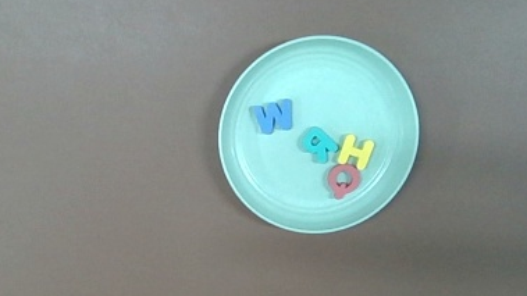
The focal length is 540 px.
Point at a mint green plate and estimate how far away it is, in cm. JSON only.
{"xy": [344, 91], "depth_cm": 55.0}
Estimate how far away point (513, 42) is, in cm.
52.7
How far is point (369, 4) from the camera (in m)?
0.532
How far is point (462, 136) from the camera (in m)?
0.556
